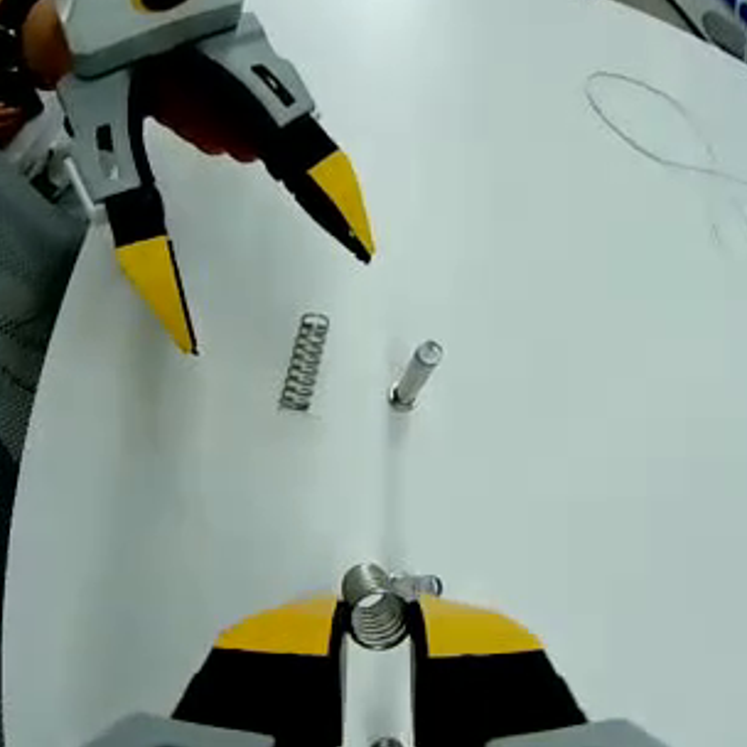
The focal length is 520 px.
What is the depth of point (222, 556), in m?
0.232
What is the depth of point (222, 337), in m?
0.279
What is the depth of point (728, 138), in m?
0.491
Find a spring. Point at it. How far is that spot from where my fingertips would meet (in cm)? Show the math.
Where the fingertips would meet: pixel (395, 593), depth ≈ 12.5 cm
Spring: pixel (303, 374), depth ≈ 27.5 cm
Ahead = object depth - fingertip depth = 27.5 - 12.5 = 15.0 cm
Right of the fingertips ≈ -4.5 cm
Down from the fingertips ≈ -5.2 cm
Distance = √(ahead² + right² + down²) = √(15.0² + (-4.5)² + (-5.2)²) = 16.5 cm
